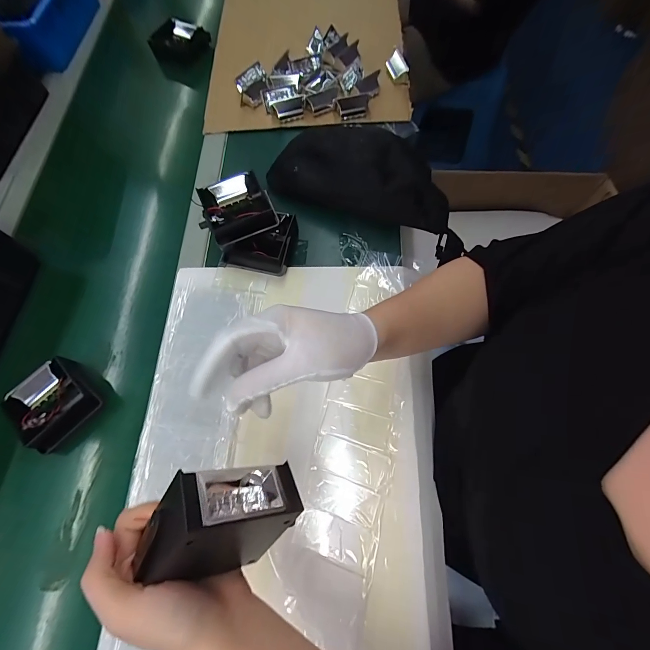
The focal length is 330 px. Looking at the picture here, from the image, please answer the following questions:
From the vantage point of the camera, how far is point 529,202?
0.829 m

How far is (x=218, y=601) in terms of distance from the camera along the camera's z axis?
0.229 meters

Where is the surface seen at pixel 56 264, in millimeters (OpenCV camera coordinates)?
(-444, -101, 556)

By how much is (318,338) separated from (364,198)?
0.943 feet

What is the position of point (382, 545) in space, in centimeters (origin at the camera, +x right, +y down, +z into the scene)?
(6.3, 24.2, 36.8)

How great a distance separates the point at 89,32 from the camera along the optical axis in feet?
2.191

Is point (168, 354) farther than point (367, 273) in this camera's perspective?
No

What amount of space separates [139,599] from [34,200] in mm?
571

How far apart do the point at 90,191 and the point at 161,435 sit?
1.438 ft

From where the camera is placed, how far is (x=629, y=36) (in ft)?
4.287

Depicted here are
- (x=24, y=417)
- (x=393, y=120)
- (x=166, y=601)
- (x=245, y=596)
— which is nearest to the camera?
(x=166, y=601)

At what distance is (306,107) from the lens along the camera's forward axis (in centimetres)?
57.0

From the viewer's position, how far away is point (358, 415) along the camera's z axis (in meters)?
0.416

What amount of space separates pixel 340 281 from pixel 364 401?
179mm

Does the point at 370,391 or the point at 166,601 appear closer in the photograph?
the point at 166,601

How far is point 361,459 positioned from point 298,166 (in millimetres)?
412

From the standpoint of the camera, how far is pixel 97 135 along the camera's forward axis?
23.14 inches

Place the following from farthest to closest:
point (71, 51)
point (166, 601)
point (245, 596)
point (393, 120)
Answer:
point (71, 51)
point (393, 120)
point (245, 596)
point (166, 601)

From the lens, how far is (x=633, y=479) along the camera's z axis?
18.2 centimetres

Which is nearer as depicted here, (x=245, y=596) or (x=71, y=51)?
(x=245, y=596)

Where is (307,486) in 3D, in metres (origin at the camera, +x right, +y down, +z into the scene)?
(-0.021, 0.189, 0.393)

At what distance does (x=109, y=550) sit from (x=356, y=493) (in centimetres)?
24.5

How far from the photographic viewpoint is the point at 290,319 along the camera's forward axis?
0.256 m
